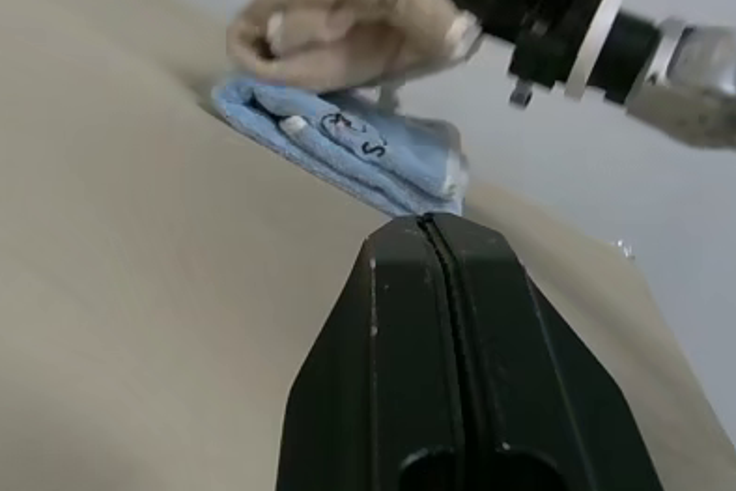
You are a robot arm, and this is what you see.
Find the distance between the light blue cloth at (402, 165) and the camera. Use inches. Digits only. 16.3
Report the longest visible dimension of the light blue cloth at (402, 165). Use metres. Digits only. 0.155
